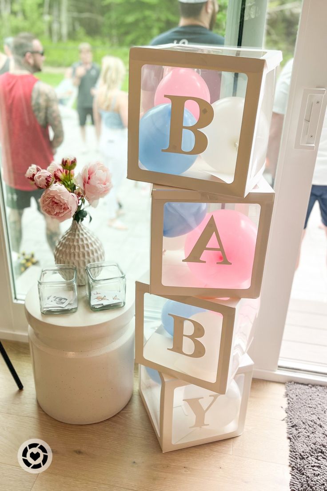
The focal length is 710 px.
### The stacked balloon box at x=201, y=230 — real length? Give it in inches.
41.2 in

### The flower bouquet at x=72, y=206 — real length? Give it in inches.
15.0 in

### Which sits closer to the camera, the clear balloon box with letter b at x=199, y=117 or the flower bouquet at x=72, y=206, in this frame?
the clear balloon box with letter b

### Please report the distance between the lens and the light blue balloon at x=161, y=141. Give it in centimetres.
177.5 cm

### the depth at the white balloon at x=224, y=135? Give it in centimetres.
175.4 cm

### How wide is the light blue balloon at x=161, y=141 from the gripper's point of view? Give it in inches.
6.9 in

